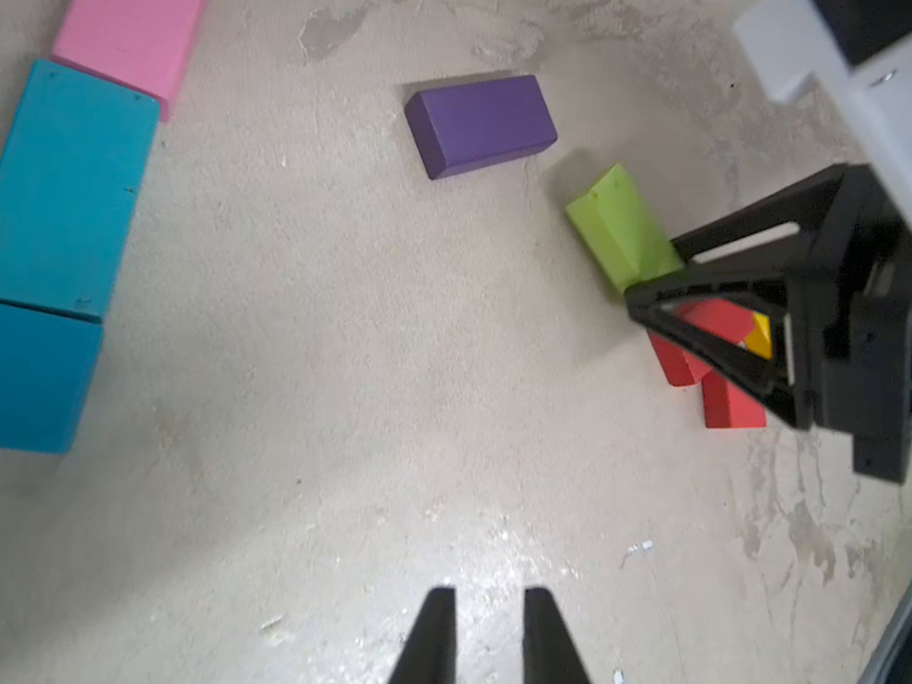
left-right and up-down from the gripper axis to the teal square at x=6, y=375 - 114 mm to the left; 19 mm up
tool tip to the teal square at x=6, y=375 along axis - 43 mm
